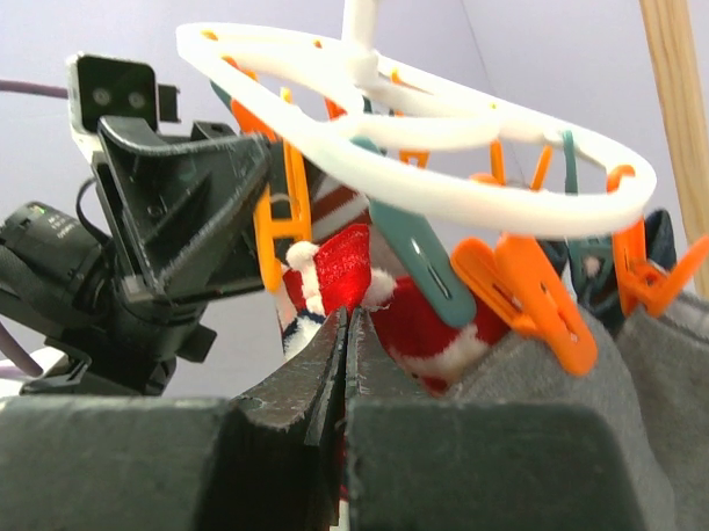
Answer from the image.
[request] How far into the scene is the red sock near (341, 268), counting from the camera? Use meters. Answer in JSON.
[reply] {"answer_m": 0.155}
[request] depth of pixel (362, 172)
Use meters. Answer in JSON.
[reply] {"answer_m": 0.127}
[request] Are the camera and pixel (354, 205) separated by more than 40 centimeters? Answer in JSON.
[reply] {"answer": false}
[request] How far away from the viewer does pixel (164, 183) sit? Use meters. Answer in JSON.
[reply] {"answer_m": 0.213}
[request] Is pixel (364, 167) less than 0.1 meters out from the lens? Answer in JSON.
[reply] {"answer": false}
